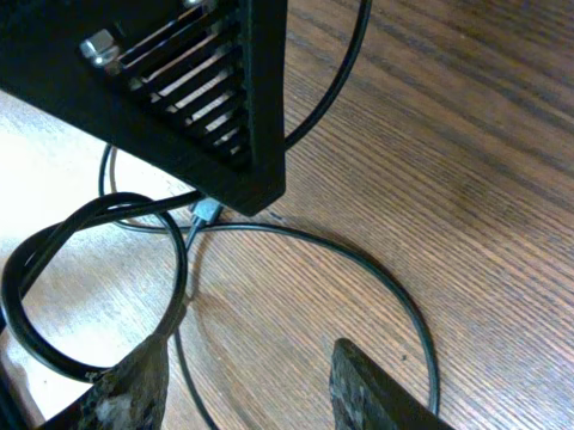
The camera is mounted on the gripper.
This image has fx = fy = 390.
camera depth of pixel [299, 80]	168 millimetres
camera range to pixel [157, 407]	82 millimetres
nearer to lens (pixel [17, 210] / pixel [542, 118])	Pixel [542, 118]
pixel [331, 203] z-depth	162 millimetres
